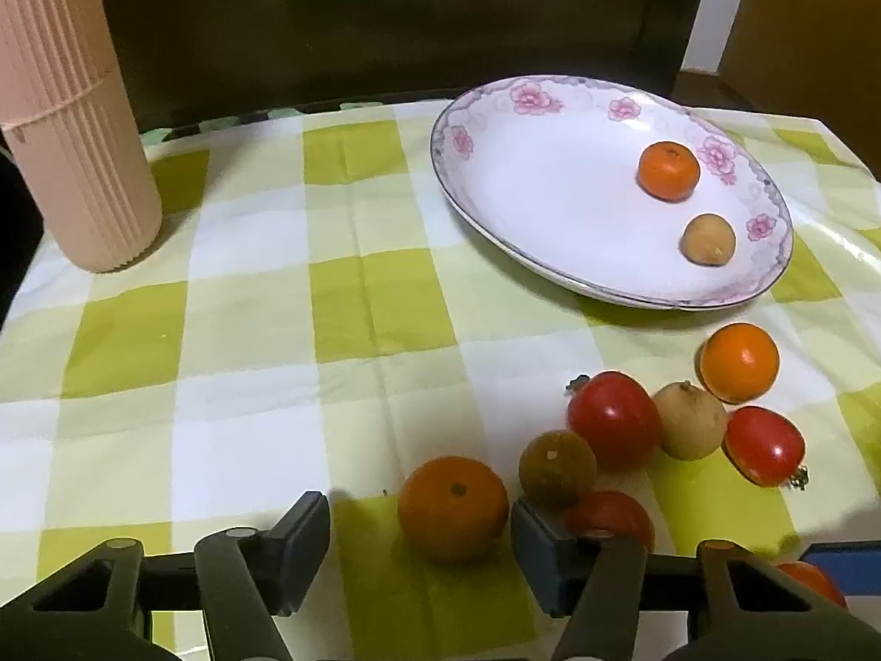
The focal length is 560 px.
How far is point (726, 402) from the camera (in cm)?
20.7
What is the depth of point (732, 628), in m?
0.063
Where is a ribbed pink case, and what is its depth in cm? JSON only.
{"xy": [38, 83], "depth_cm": 14.9}
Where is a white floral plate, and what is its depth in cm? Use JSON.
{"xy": [535, 159], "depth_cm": 27.7}
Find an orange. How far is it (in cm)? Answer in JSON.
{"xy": [453, 503], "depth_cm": 15.8}
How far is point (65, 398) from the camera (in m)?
0.196
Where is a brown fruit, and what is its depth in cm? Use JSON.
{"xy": [556, 466], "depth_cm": 16.8}
